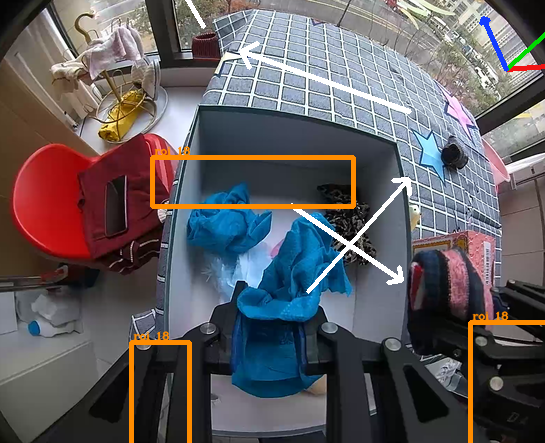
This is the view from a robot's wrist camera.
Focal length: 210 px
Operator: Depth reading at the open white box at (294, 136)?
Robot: Around 20.2 cm.
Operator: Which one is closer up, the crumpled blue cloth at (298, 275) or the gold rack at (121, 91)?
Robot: The crumpled blue cloth, it seems.
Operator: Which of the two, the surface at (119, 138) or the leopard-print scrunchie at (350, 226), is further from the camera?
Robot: The surface at (119, 138), by depth.
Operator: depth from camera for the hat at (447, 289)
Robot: Roughly 7.1 cm from the viewpoint.
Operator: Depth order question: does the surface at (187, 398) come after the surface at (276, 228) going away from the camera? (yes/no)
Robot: No.
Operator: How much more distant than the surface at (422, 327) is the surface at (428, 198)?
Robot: The surface at (428, 198) is farther by 22.4 cm.
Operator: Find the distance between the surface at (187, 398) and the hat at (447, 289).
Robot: Just about 11.2 cm.
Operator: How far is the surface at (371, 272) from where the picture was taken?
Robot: Maybe 22.1 cm.
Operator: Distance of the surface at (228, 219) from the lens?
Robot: Looks like 18.1 cm.
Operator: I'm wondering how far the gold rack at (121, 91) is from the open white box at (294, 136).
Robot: roughly 102.4 cm
